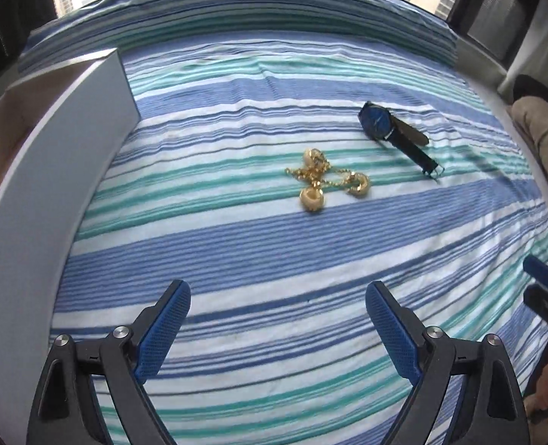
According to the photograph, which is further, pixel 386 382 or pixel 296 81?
pixel 296 81

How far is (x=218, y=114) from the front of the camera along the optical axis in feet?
0.759

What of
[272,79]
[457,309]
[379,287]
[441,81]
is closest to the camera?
[379,287]

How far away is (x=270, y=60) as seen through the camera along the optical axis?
29.0 centimetres

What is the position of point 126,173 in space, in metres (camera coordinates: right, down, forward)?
(-0.144, -0.047, 0.192)

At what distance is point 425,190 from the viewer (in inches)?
8.65

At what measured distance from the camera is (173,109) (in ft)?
0.755

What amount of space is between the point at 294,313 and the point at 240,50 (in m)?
0.372

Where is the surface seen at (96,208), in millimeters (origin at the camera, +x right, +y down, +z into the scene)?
(-166, -12, 174)

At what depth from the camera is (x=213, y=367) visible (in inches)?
5.43

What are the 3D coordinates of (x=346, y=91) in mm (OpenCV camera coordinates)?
(99, -180, 275)

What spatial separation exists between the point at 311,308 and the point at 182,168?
162 millimetres

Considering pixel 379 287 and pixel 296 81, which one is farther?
pixel 296 81

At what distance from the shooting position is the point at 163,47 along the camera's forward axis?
302 millimetres

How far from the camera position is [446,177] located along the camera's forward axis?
0.233 metres

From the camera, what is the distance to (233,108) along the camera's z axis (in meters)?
0.236

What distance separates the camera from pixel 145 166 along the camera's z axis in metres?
0.196

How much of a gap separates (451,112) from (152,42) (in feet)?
1.897

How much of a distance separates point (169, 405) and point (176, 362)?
0.124 ft

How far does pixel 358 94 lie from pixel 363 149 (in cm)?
11.1

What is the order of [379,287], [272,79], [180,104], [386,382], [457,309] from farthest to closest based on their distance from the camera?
[272,79] > [180,104] > [457,309] > [386,382] > [379,287]

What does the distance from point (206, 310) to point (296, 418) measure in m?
0.106
